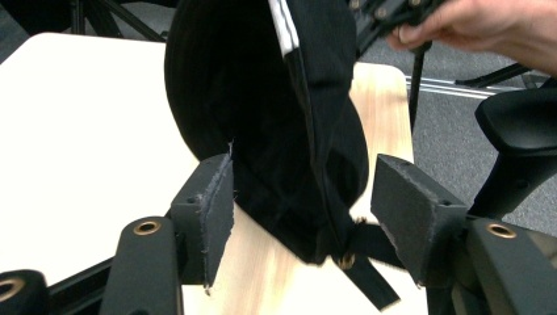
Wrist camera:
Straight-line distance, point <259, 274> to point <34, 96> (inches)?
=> Best guess: 15.6 in.
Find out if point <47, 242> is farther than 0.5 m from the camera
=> no
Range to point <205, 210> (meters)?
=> Close to 0.071 m.
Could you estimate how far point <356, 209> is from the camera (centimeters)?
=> Approximately 29.6 cm.
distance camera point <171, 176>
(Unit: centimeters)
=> 32.0 cm, roughly.
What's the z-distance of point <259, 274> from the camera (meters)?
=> 0.262 m or so.
